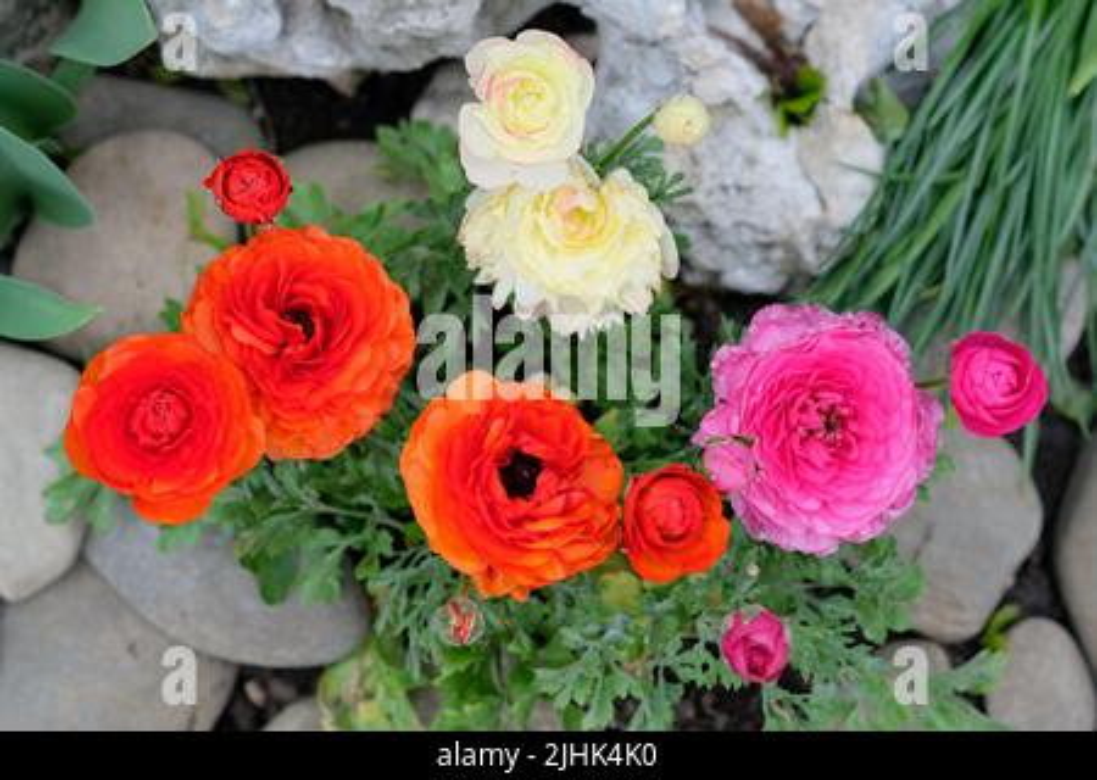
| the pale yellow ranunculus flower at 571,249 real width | 78 millimetres |
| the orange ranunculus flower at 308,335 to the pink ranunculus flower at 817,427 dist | 187 millimetres |
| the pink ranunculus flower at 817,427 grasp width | 88 millimetres |
